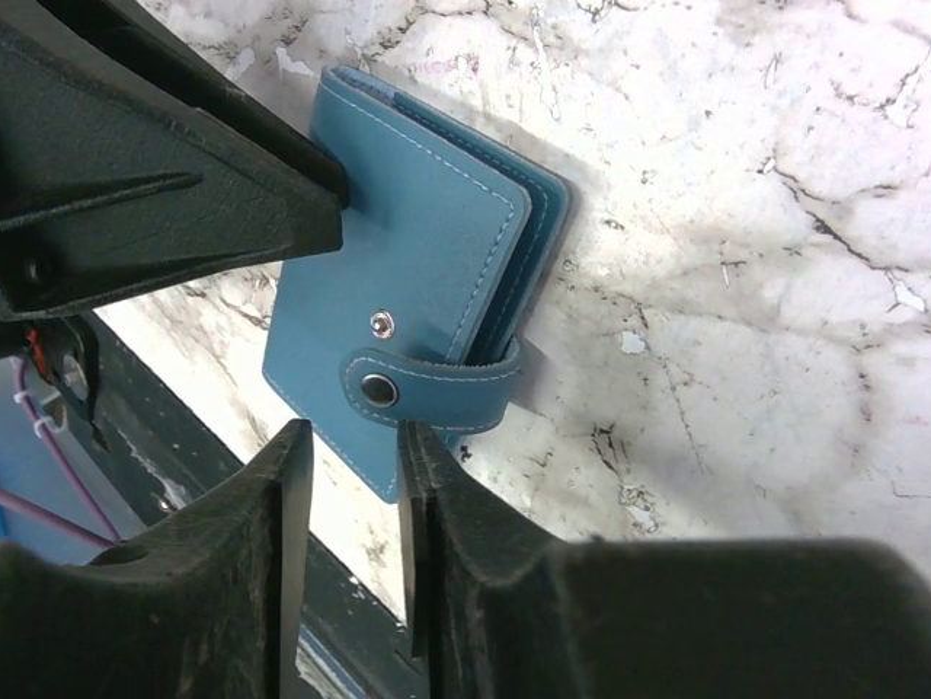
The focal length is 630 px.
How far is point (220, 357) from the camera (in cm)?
27.6
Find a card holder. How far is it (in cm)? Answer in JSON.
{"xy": [392, 345], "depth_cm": 17.1}
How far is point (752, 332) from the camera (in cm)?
12.6
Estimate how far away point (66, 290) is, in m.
0.152
